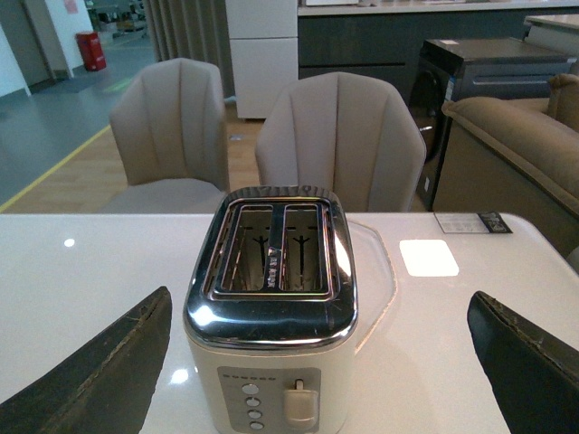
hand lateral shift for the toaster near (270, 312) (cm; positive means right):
-2.4
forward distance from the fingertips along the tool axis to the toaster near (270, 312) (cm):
14.0
